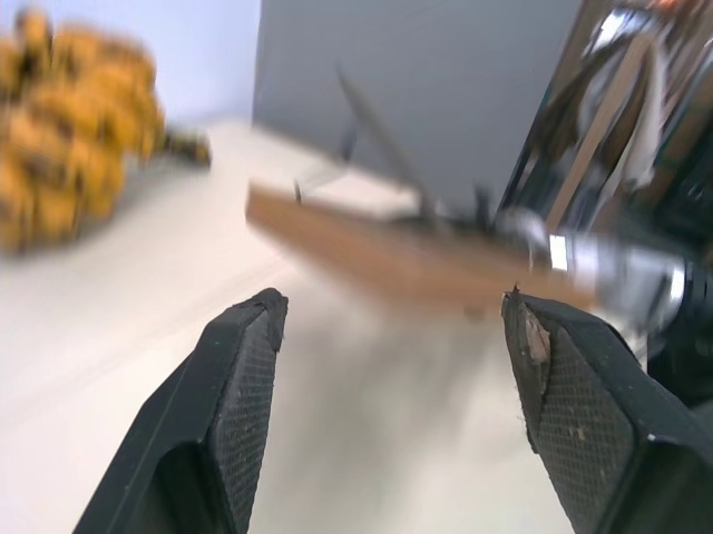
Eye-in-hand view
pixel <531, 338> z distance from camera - 0.087 m
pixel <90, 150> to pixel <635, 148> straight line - 1.093 m
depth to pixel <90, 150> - 0.398 m
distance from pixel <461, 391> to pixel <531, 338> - 0.295 m
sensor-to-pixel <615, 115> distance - 1.071 m
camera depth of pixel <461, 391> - 0.364 m
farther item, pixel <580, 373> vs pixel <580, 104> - pixel <580, 104>
